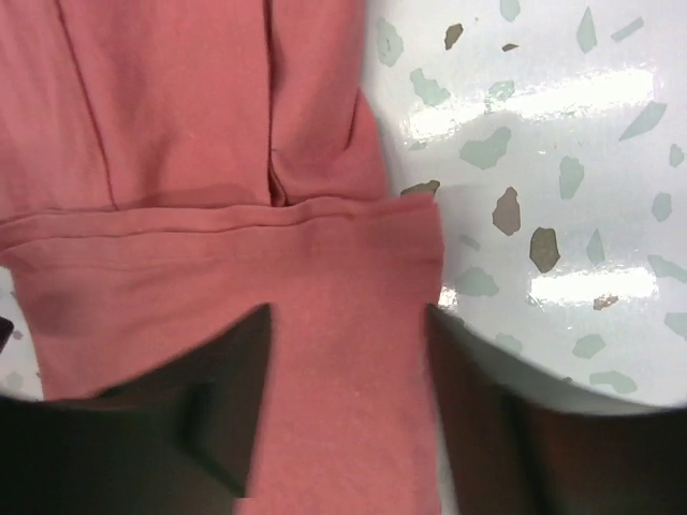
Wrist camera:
is the red cloth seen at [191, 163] on the gripper's right side
Nope
how far forward must the claw go to be level with the red cloth
Moving straight along its axis, the tool tip reaches the level of the red cloth after 0.102 m.
